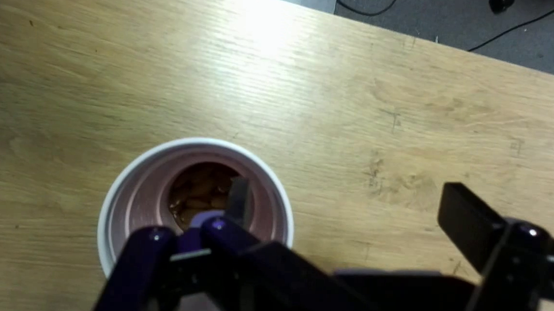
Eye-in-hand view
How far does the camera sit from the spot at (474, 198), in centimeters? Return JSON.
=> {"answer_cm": 14.0}
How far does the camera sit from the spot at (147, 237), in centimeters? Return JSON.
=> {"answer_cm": 10.6}
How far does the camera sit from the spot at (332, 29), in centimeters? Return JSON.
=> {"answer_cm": 31.0}
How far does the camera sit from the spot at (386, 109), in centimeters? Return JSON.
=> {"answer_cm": 31.6}
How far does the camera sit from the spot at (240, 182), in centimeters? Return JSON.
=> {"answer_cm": 14.9}
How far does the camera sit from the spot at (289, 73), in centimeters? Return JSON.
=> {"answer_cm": 30.4}
